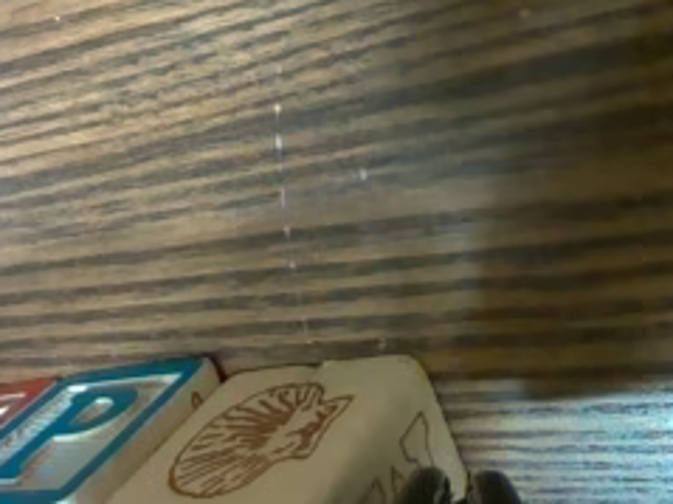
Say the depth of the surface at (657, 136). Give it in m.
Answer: 0.085 meters
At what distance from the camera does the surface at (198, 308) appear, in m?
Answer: 0.124 meters
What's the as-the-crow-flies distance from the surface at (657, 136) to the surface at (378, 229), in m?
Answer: 0.034 meters
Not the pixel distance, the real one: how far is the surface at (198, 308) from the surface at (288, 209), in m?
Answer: 0.023 meters
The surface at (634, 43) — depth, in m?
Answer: 0.082 meters
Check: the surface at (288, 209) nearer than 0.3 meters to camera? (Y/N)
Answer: Y
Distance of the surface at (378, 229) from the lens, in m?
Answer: 0.105 meters
